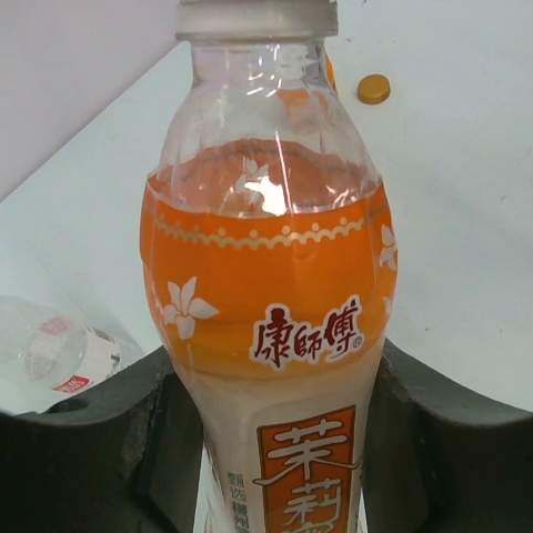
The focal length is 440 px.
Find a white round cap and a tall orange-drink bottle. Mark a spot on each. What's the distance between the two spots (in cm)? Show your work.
White round cap: at (202, 19), depth ≈ 8.1 cm
Tall orange-drink bottle: at (269, 247), depth ≈ 7.9 cm
Difference in the image plane ≈ 4.5 cm
Depth difference = 8.1 - 7.9 = 0.2 cm
Distance = √(difference in the image plane² + depth difference²) = √(4.5² + 0.2²) = 4.5 cm
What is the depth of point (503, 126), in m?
0.480
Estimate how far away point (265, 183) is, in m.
0.082
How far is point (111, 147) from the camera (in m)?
0.621
